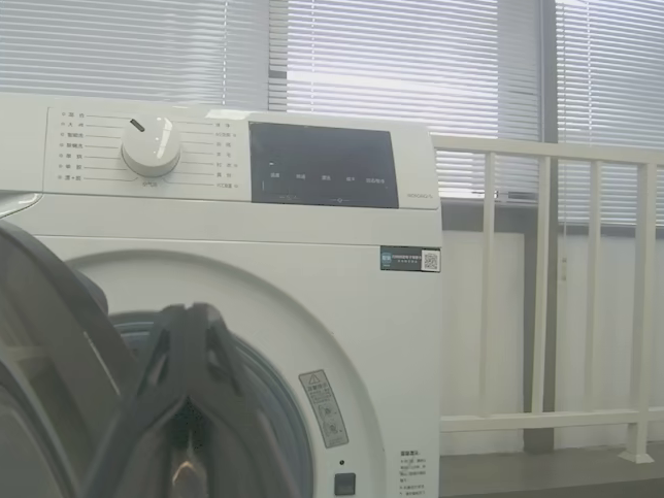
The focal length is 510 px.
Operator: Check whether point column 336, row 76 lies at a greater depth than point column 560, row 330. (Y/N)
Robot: N
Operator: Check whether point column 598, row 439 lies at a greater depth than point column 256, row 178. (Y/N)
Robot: Y
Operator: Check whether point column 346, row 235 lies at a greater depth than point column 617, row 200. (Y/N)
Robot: N
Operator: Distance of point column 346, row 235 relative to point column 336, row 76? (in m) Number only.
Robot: 0.91
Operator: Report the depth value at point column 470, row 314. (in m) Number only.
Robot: 1.51
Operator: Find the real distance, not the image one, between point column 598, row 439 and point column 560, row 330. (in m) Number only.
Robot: 0.37
